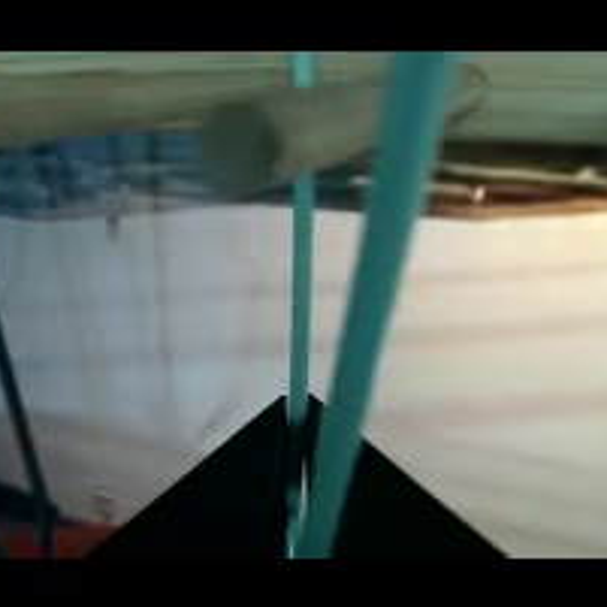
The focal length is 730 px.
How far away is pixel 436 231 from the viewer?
19.2cm

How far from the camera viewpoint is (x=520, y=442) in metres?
0.20

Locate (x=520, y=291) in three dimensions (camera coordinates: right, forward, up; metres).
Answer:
(0.056, 0.188, 0.003)

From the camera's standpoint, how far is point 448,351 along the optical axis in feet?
0.66

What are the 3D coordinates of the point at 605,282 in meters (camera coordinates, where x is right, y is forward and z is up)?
(0.073, 0.178, 0.005)

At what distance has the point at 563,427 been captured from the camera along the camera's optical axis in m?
0.19

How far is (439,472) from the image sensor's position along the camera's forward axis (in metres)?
0.21

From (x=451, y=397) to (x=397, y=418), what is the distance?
0.060 ft

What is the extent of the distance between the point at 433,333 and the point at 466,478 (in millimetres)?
44

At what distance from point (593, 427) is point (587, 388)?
1.1 cm

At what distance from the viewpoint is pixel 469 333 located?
0.20 meters

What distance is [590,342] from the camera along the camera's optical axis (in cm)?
18.4

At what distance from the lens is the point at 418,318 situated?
0.20m

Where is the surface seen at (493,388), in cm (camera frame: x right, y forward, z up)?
(5.1, 19.8, -2.3)

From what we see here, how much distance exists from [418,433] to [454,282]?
47 millimetres

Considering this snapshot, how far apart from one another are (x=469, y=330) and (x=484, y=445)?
0.03 m

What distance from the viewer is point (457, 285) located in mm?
194
